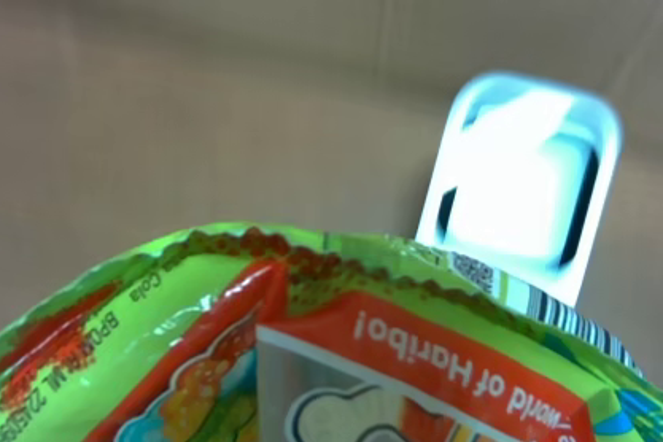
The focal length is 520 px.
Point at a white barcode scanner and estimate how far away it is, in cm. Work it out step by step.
Location: (530, 142)
Opposite edges: (438, 157), (603, 205)
Size in pixels = √((603 - 438)² + (205 - 157)²) = 172 px
Actual size ≈ 8.7 cm
Depth = focal length · actual size / size in pixels = 520 · 8.7 / 172 = 26.3 cm
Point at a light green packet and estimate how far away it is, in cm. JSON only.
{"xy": [110, 382], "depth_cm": 7.8}
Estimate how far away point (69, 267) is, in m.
0.340
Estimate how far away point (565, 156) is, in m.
0.261
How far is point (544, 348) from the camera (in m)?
0.078
